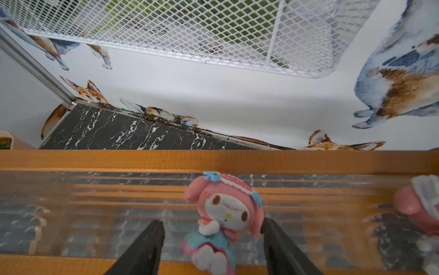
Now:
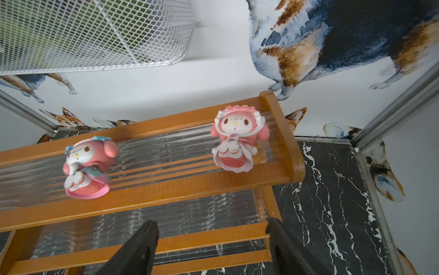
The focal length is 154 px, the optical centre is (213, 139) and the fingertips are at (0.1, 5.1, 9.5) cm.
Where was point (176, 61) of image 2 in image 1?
[325, 75]
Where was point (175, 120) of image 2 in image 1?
[312, 161]
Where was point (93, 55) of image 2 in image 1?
[199, 44]
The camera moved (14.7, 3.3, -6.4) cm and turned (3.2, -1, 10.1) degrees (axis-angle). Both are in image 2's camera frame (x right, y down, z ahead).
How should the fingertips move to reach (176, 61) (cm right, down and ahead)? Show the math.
In image 1: (325, 75)
Lens distortion: small
With the camera's turn undone = (325, 75) rotated by (-3.2, 1, -10.1) degrees = (314, 66)
Shift in x = 314 - 176 = 138 px
Pixels from centre = 314 - 213 = 101 px
Depth = (focal length * move right - pixels from centre * move ahead) / shift = (154 * 14.7 - 101 * (-6.4)) / 138 = (2263.8 - (-646.4)) / 138 = 2910.2 / 138 = 21.1 cm
Right of the camera ~ -5.0 cm
Down from the camera ~ -9.9 cm
From the fingertips = (right, down, depth) - fingertips = (-5.0, -9.9, 21.1) - (0.1, 5.1, 9.5) = (-5.1, -15.0, 11.6) cm
If I closed now, would that point be between the fingertips? no
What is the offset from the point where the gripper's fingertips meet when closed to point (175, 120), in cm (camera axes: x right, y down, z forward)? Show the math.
In image 1: (312, 161)
Lens distortion: small
With the camera's turn undone = (312, 161) rotated by (-3.2, 1, -10.1) degrees = (320, 152)
Shift in x = 320 - 175 = 145 px
Pixels from centre = 320 - 213 = 107 px
Depth = (focal length * move right - pixels from centre * move ahead) / shift = (154 * 14.7 - 107 * (-6.4)) / 145 = (2263.8 - (-684.8)) / 145 = 2948.6 / 145 = 20.3 cm
Right of the camera ~ -4.9 cm
Down from the camera ~ -2.3 cm
From the fingertips = (right, down, depth) - fingertips = (-4.9, -2.3, 20.3) - (0.1, 5.1, 9.5) = (-5.0, -7.4, 10.8) cm
If I closed now, would that point be between the fingertips? no
